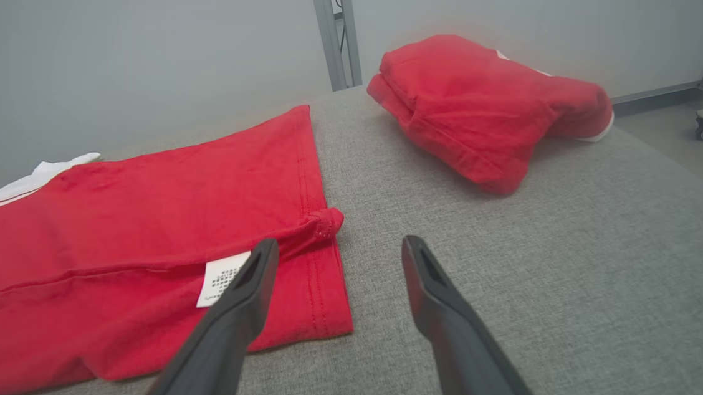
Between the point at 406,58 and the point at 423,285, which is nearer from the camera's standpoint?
the point at 423,285

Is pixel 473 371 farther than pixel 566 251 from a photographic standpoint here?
No

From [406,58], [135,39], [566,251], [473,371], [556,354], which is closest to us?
[473,371]

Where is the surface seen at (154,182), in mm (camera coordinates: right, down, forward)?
(-177, -13, 268)

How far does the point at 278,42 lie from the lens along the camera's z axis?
0.609 meters

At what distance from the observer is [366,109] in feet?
1.067

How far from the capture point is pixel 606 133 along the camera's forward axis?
232mm

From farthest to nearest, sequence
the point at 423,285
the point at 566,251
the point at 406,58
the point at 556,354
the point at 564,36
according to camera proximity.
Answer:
the point at 564,36 → the point at 406,58 → the point at 566,251 → the point at 556,354 → the point at 423,285

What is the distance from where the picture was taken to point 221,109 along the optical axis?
2.203ft

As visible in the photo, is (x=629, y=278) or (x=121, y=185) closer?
(x=629, y=278)

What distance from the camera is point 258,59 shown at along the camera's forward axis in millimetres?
621

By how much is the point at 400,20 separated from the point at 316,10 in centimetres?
17.1

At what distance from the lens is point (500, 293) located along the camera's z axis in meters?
0.156

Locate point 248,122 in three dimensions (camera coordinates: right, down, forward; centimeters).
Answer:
(-12.2, -8.9, 36.1)

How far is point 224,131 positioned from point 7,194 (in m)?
0.265

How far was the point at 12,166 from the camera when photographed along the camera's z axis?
65.0 cm

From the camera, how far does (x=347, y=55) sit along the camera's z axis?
0.658 m

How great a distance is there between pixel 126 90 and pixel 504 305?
0.753 meters

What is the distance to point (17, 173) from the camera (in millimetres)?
663

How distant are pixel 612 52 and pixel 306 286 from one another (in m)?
0.964

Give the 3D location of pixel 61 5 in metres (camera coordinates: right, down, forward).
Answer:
(-0.511, -0.339, 0.494)

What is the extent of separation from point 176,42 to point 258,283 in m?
0.662

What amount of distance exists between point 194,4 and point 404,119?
533 mm
